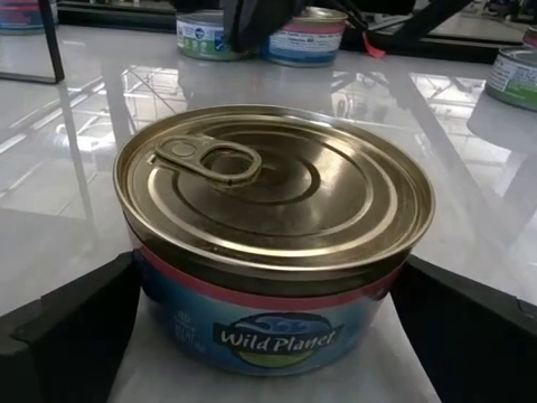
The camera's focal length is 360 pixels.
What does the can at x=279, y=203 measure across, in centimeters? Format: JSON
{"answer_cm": 8.1}
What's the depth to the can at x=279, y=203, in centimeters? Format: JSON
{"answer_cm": 9.4}
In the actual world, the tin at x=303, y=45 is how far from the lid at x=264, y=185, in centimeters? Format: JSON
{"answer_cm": 29.1}
